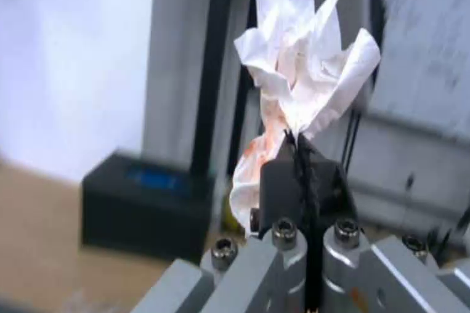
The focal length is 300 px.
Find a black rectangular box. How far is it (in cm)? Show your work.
Pixel: (146, 208)
Edge pixels: (82, 194), (209, 218)
Apparent size = √((209 - 82)² + (218 - 194)²) = 129 px
Actual size ≈ 20.2 cm
Depth = focal length × actual size / apparent size = 300 × 20.2 / 129 = 47.0 cm
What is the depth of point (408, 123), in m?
2.63
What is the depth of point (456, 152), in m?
2.70
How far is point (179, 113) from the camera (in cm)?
76.0
